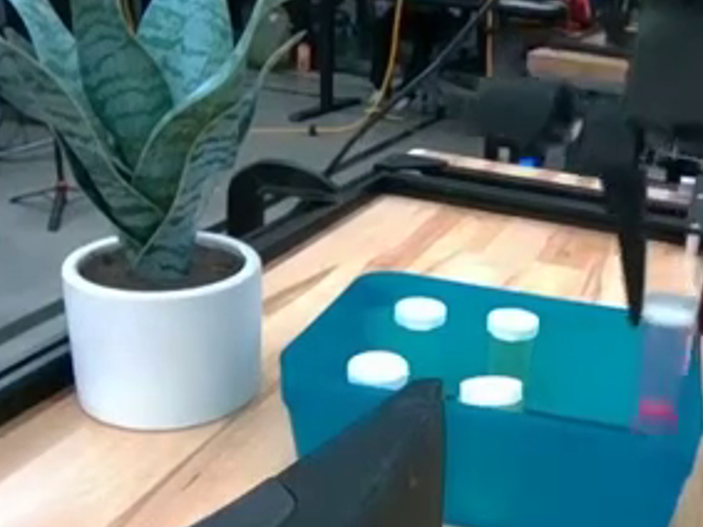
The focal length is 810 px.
Depth check: which is nearer the camera, the spot at pixel (435, 6) or the basket seen at (473, 471)? Tell me briefly.
Answer: The basket seen at (473, 471), it seems.
What's farther from the viewpoint: the spot at pixel (532, 200) or the spot at pixel (334, 418)? Tell me briefly.
Answer: The spot at pixel (532, 200) lies farther out.
Which sits closer to the camera, the spot at pixel (299, 100) or the spot at pixel (366, 408), in this frame? Tell me briefly.
Answer: The spot at pixel (366, 408) is closer to the camera.
From the viewpoint of this shot, is the spot at pixel (458, 309) under 1 metre away? Write 1 for yes and 0 for no.
Answer: 1
I want to know how far the spot at pixel (599, 244) is from the camera. (in m) Tell me briefly.
Answer: Approximately 0.715 metres.
Estimate, in the real 3D scene, the distance from the basket seen at (473, 471) to the spot at pixel (366, 408). (in m) Tell me briefly.
Answer: I'd say 0.053 metres.
